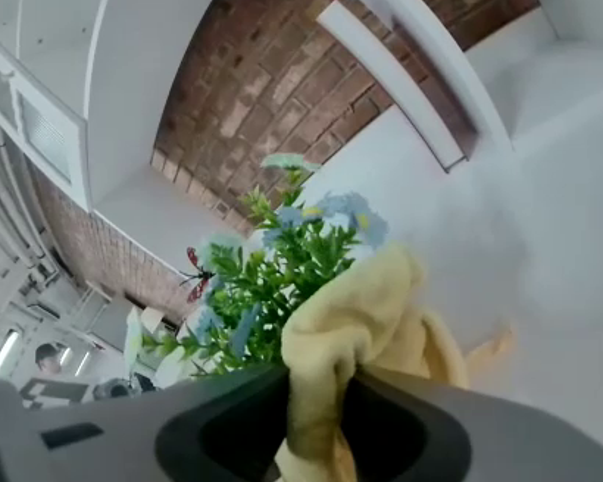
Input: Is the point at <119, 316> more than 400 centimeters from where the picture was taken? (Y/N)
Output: N
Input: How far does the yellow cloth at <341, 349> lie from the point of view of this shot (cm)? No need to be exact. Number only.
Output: 9
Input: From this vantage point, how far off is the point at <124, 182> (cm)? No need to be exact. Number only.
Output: 58
